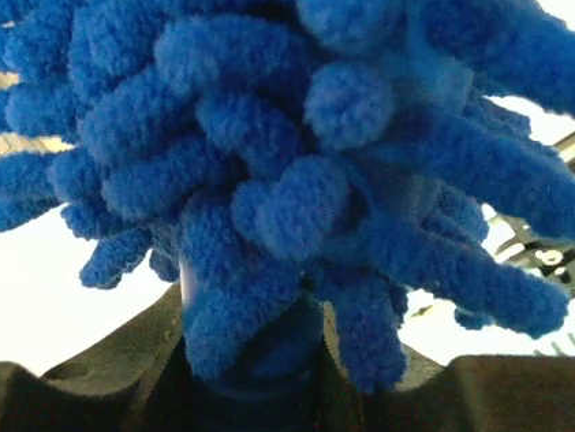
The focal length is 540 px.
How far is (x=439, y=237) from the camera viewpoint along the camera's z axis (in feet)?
0.222

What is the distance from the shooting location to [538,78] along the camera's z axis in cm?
5.5

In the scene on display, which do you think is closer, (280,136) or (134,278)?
(280,136)

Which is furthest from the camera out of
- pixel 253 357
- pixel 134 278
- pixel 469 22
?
pixel 134 278

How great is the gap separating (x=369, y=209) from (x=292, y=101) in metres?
0.016

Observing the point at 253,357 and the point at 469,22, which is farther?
the point at 253,357

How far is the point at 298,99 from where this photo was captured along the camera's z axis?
0.062 meters

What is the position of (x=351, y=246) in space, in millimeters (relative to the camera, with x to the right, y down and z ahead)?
(8, 4, 68)

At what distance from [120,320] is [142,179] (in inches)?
13.03

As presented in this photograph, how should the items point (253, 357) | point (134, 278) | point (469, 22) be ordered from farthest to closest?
point (134, 278) → point (253, 357) → point (469, 22)

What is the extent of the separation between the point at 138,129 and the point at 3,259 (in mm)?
355

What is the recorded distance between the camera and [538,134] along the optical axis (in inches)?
12.04

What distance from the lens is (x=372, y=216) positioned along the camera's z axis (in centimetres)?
6.7

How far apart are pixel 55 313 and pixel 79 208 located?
33.9 centimetres

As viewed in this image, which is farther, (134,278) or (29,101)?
(134,278)

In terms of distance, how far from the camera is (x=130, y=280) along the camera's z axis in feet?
1.188

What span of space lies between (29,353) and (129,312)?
91 millimetres

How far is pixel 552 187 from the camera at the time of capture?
0.059 m

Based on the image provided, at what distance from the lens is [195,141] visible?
6.6 cm

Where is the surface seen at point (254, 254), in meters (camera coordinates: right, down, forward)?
(-0.004, 0.005, 0.070)

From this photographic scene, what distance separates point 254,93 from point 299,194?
0.042 feet

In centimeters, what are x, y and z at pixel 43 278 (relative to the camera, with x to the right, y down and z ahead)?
(-17.2, 4.4, 36.8)

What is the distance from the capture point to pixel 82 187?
71mm
